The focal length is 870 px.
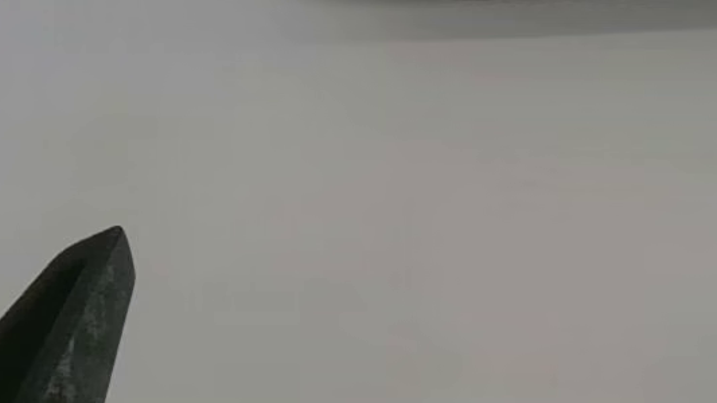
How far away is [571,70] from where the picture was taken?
40.2 centimetres

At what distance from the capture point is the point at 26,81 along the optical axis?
1.409ft

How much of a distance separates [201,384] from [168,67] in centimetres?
21.7

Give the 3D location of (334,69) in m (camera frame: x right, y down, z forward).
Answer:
(-0.011, -0.061, 0.417)

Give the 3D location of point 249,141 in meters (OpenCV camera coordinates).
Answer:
(-0.045, -0.024, 0.368)

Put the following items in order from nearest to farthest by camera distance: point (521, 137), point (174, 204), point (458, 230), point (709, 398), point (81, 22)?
point (709, 398) < point (458, 230) < point (174, 204) < point (521, 137) < point (81, 22)

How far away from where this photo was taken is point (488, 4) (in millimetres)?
467

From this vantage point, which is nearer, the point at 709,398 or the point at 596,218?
the point at 709,398

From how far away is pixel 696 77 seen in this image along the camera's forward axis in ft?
1.277

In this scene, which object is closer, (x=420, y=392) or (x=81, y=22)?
(x=420, y=392)

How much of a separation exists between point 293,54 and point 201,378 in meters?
0.216

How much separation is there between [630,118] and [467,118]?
0.068 metres

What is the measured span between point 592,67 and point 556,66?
0.017 metres

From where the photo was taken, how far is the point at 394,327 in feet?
0.883

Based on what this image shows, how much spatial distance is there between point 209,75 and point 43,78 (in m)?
0.081

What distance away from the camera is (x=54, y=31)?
47.5 centimetres

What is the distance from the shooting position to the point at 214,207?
33.1 centimetres

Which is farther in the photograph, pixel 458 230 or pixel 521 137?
pixel 521 137

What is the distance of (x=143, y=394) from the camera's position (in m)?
0.253

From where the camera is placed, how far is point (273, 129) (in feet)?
1.232

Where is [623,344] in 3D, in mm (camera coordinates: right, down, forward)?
(80, 43, 256)

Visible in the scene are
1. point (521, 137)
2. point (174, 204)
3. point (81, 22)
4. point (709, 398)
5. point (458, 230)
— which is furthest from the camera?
point (81, 22)

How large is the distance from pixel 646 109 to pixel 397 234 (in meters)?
0.133
